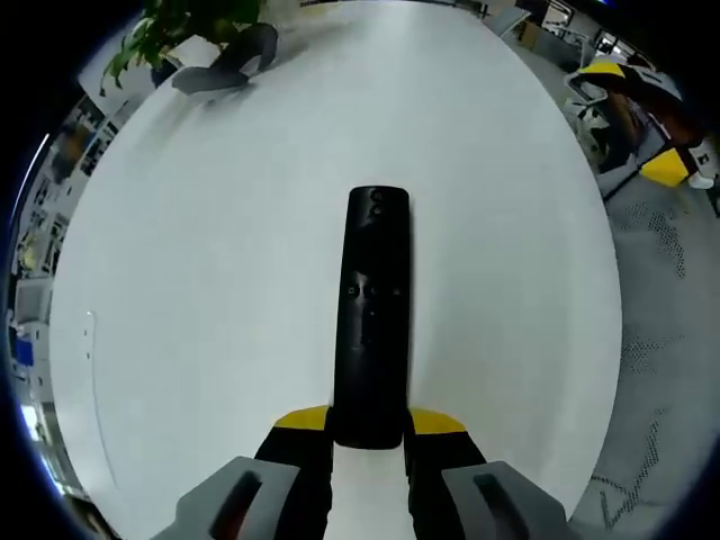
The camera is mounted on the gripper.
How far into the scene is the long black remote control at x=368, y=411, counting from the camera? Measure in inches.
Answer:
4.0in
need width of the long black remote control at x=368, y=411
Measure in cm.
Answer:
3.4cm
